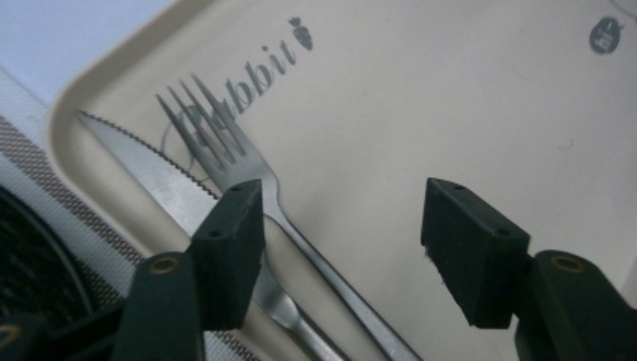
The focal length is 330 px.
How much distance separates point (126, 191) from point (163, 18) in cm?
8.4

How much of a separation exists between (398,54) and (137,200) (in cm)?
14.9

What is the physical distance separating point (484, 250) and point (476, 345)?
0.345 feet

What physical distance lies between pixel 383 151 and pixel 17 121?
0.550 ft

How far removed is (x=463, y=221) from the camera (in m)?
0.08

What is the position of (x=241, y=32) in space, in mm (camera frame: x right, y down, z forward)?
(-40, -76, 166)

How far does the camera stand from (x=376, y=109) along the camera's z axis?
169 mm

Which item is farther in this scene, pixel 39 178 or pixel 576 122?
pixel 576 122

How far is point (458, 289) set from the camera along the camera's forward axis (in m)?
0.08

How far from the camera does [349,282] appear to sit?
0.15 meters

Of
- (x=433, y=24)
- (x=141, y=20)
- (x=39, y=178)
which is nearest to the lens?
(x=39, y=178)

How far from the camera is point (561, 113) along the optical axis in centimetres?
18.6

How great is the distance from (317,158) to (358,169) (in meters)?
0.02

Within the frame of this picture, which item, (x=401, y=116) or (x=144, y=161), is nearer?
(x=144, y=161)

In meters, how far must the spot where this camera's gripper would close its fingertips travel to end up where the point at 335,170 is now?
0.05

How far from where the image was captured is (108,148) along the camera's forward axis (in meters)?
0.14

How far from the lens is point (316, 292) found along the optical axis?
0.14 m

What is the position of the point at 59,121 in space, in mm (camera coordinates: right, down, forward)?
(-109, -25, 135)

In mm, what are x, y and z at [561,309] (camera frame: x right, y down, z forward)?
(41, 22, 54)

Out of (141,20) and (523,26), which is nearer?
(141,20)

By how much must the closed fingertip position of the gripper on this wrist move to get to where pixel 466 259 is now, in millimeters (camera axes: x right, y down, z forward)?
(27, 12, -34)

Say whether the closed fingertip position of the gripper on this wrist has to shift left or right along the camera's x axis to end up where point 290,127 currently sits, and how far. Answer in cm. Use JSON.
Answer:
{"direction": "left", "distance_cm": 2.3}

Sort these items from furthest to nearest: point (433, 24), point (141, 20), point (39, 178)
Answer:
point (433, 24)
point (141, 20)
point (39, 178)

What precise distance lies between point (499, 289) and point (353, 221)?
84 mm

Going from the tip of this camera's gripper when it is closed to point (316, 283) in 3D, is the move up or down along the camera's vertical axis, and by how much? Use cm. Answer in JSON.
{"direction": "down", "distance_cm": 3.8}

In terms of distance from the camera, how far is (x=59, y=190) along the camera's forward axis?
0.457ft

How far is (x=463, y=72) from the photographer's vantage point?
0.18 m
